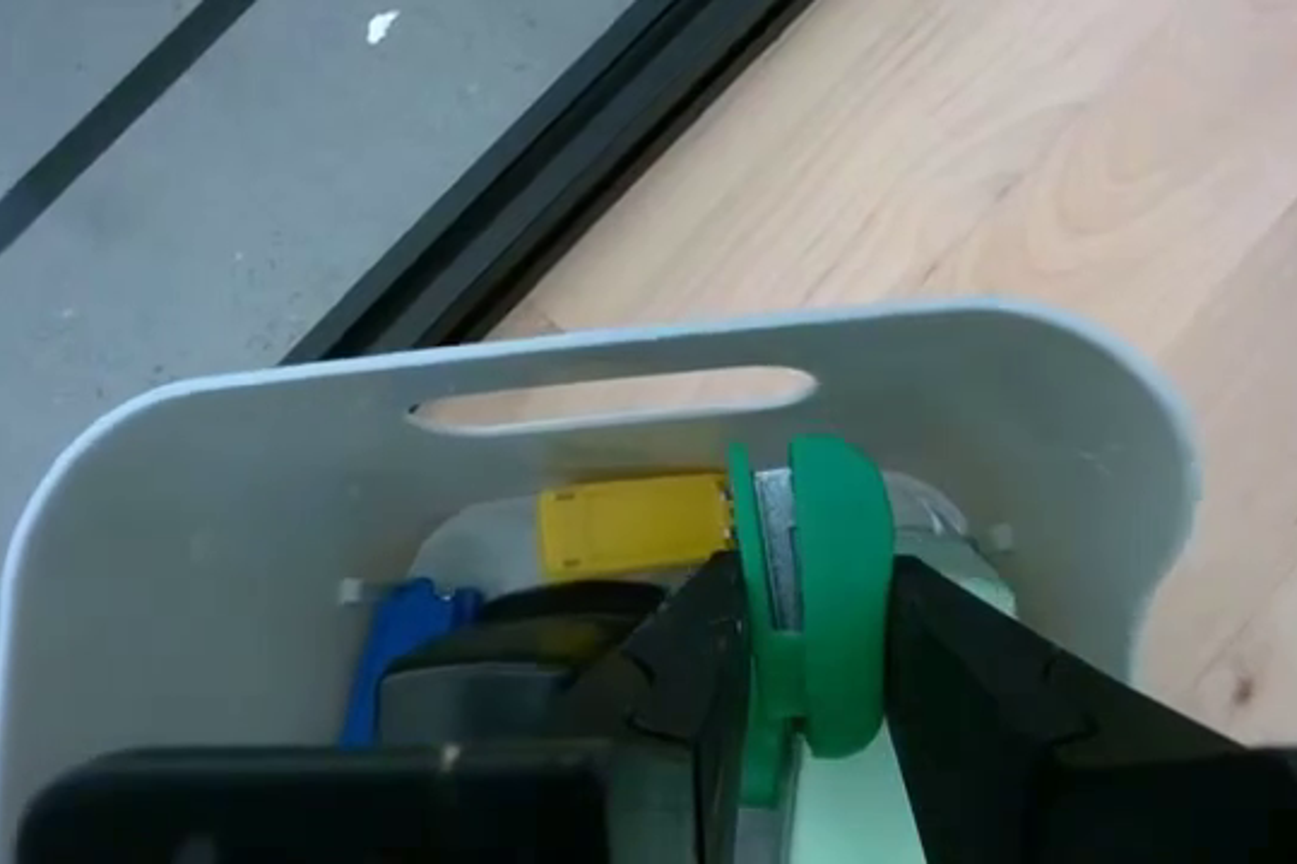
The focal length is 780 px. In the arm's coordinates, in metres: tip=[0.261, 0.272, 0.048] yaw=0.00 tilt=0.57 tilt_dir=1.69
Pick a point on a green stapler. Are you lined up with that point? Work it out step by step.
Green stapler: pixel (807, 578)
Where the gripper would land: (807, 577)
Error right in the image ≈ 0.000 m
Error up in the image ≈ -0.001 m
Image right, in the arm's axes = (cos(yaw), sin(yaw)) = (cos(0.00), sin(0.00)) = (1.000, 0.000)
Image up, in the arm's axes = (-sin(yaw), cos(yaw)) = (0.000, 1.000)
Move = error right × image right + error up × image up = 0.000 × (1.000, 0.000) + (-0.001) × (0.000, 1.000) = (0.000, -0.001) m
Target = tip + move = (0.261, 0.272) + (0.000, -0.001) = (0.261, 0.271) m
Length of the move = √(0.000² + (-0.001)²) = 0.001 m
Lined up (within 0.02 m)? 0.001 < 0.02, so yes
